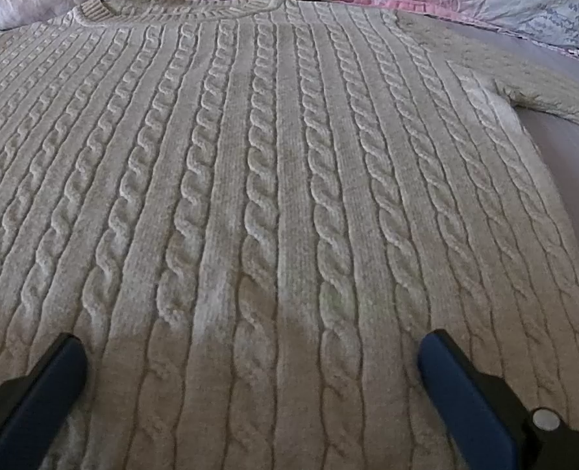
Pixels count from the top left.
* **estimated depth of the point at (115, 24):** 32 cm.
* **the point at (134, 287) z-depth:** 13 cm.
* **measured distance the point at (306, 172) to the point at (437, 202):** 6 cm.
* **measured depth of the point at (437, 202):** 17 cm.
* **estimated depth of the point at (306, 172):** 18 cm.
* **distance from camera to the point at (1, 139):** 19 cm.
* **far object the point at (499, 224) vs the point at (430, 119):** The point at (430, 119).
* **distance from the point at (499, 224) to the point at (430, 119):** 9 cm.
